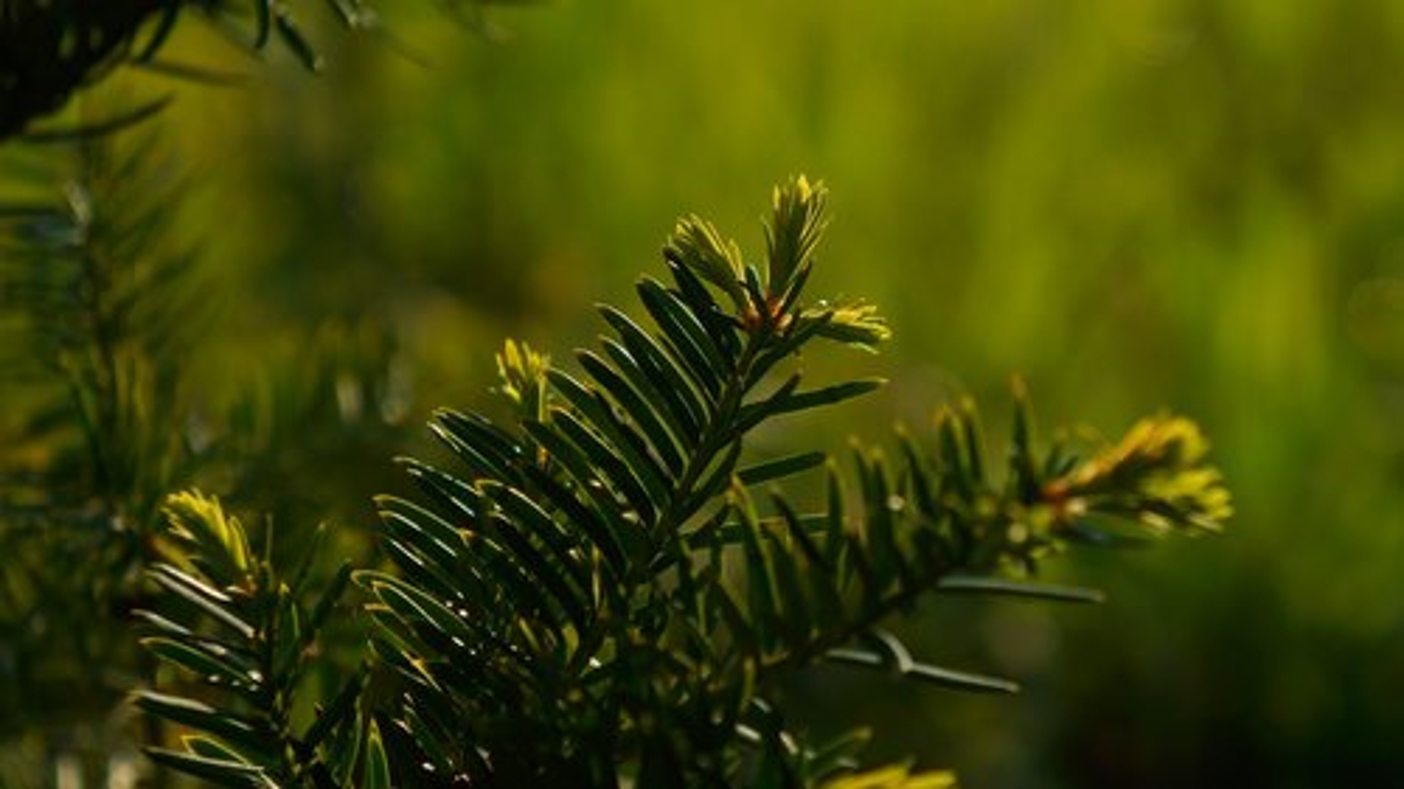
the small sprout at (x=793, y=231)_width (cm): 0.8
the small sprout at (x=793, y=231) depth estimate (cm): 50.5
longest side of the small sprout at (x=793, y=231) (cm): 1.8
real distance the small sprout at (x=793, y=231) to the green plant at (x=644, y=557) (cm): 5.5
depth reading for the green plant at (x=644, y=557) (cm): 51.1
